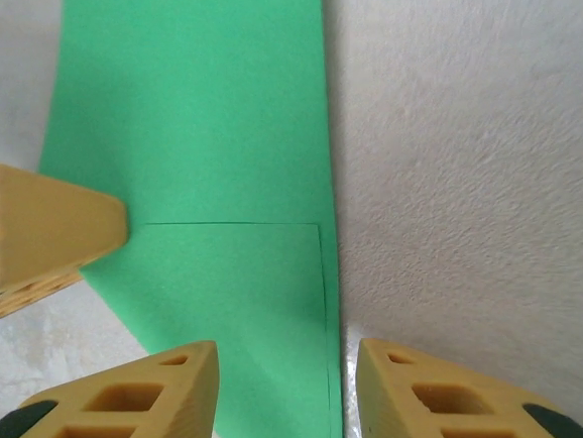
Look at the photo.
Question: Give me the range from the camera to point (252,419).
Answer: ~0.123 metres

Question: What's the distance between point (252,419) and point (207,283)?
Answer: ~0.044 metres

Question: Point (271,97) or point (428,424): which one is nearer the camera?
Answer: point (428,424)

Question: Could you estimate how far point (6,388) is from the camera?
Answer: ~0.233 metres

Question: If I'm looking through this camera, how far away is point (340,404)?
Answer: ~0.109 metres

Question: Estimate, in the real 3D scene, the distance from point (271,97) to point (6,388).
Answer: ~0.246 metres

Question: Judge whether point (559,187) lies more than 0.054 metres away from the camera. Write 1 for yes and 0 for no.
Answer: 1

